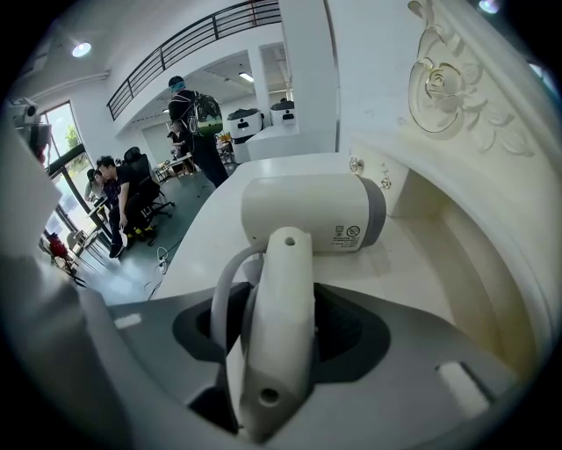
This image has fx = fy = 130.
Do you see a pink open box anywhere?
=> No.
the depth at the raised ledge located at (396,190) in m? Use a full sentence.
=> The raised ledge located at (396,190) has a depth from the camera of 0.132 meters.
